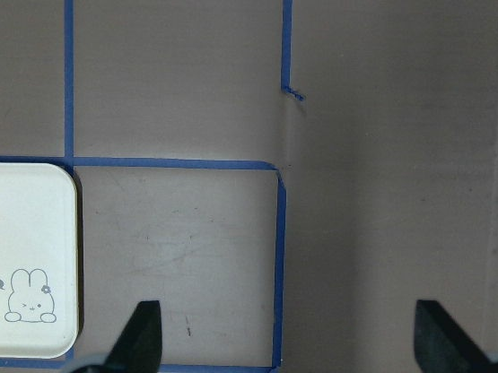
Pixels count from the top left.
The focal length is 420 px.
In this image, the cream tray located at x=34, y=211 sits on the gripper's left.
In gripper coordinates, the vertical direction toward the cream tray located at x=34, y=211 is down.
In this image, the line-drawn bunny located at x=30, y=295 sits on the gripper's left.
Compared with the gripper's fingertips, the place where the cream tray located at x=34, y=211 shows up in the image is higher.
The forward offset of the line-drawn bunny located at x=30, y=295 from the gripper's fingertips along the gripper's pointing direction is 301 millimeters.
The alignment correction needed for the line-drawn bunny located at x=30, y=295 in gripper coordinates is 277 millimeters left and 134 millimeters down.
